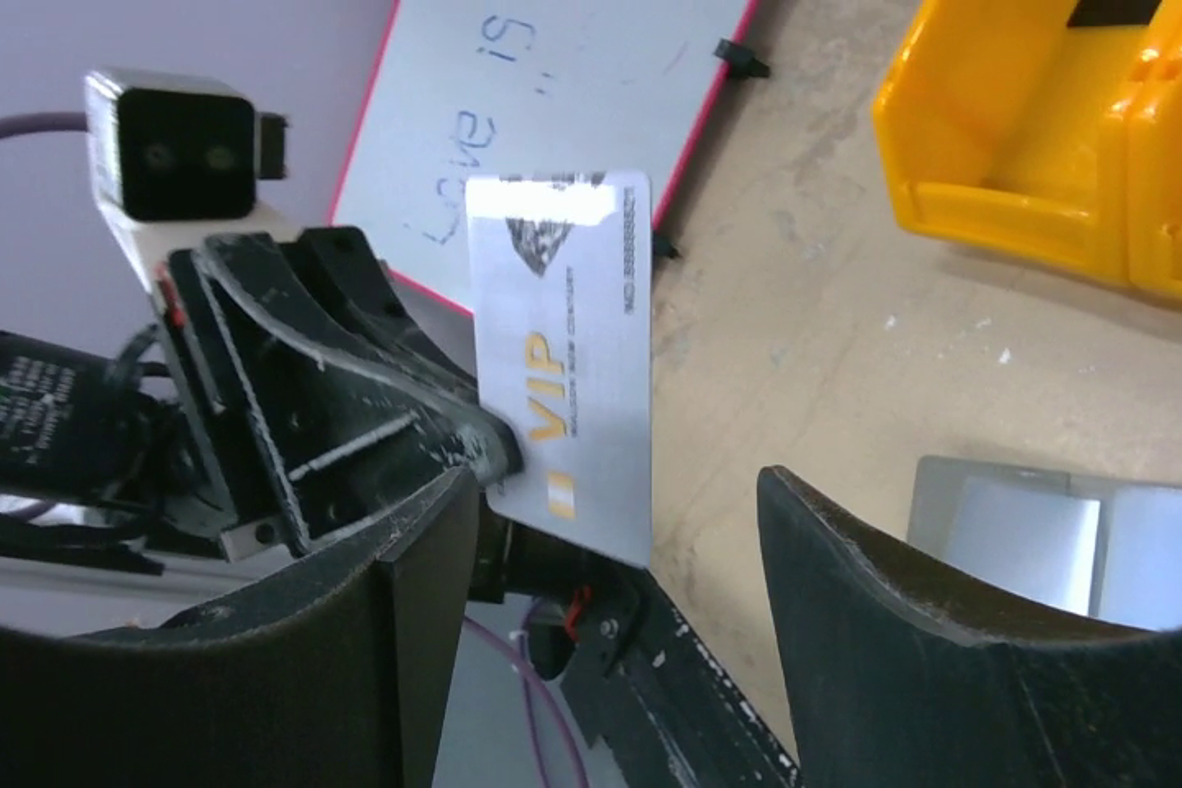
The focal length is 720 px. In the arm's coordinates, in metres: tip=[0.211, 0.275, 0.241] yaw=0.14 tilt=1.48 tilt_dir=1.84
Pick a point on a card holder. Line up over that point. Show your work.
Card holder: at (1097, 526)
Where the gripper would land: (641, 485)
Offset right in the picture ~ 0.005 m
Offset up in the picture ~ 0.033 m (measured parallel to the ground, though from here the point appears below the landing spot)
Picture right, in the arm's axes = (cos(yaw), sin(yaw)) = (cos(0.14), sin(0.14)) = (0.990, 0.140)
Picture up, in the arm's axes = (-sin(yaw), cos(yaw)) = (-0.140, 0.990)
Move = offset right * picture right + offset up * picture up = 0.005 * (0.990, 0.140) + 0.033 * (-0.140, 0.990) = (0.000, 0.033) m
Goal = tip + move = (0.211, 0.275) + (0.000, 0.033) = (0.211, 0.308) m
Distance to move = sqrt(0.000**2 + 0.033**2) = 0.033 m
Already lined up (within 0.02 m)? 0.033 >= 0.02, so no
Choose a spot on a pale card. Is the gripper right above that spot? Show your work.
Pale card: at (563, 378)
Where the gripper would land: (641, 485)
Offset right in the picture ~ -0.008 m
Offset up in the picture ~ 0.025 m
Picture right, in the arm's axes = (cos(yaw), sin(yaw)) = (cos(0.14), sin(0.14)) = (0.990, 0.140)
Picture up, in the arm's axes = (-sin(yaw), cos(yaw)) = (-0.140, 0.990)
Move = offset right * picture right + offset up * picture up = -0.008 * (0.990, 0.140) + 0.025 * (-0.140, 0.990) = (-0.011, 0.024) m
Goal = tip + move = (0.211, 0.275) + (-0.011, 0.024) = (0.200, 0.299) m
Distance to move = sqrt((-0.011)**2 + 0.024**2) = 0.026 m
Lined up (within 0.02 m)? 0.026 >= 0.02, so no
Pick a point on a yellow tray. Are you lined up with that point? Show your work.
Yellow tray: at (1031, 214)
Where the gripper would land: (641, 485)
Offset right in the picture ~ 0.034 m
Offset up in the picture ~ 0.149 m
Picture right, in the arm's axes = (cos(yaw), sin(yaw)) = (cos(0.14), sin(0.14)) = (0.990, 0.140)
Picture up, in the arm's axes = (-sin(yaw), cos(yaw)) = (-0.140, 0.990)
Move = offset right * picture right + offset up * picture up = 0.034 * (0.990, 0.140) + 0.149 * (-0.140, 0.990) = (0.013, 0.152) m
Goal = tip + move = (0.211, 0.275) + (0.013, 0.152) = (0.224, 0.427) m
Distance to move = sqrt(0.013**2 + 0.152**2) = 0.153 m
Lined up (within 0.02 m)? 0.153 >= 0.02, so no
